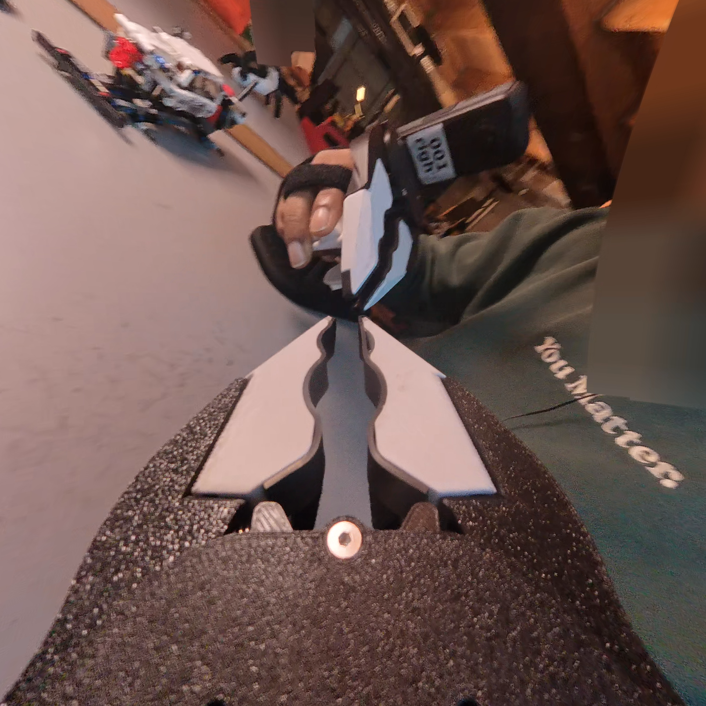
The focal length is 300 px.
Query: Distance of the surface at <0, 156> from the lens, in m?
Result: Somewhere near 0.187 m.
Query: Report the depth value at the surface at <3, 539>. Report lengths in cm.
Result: It's about 10.0 cm away.
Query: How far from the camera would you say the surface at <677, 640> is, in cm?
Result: 15.9 cm.
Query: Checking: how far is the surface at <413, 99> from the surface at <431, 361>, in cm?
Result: Approximately 624.1 cm.
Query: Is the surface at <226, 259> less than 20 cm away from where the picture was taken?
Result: No
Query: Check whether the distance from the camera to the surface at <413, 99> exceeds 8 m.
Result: No
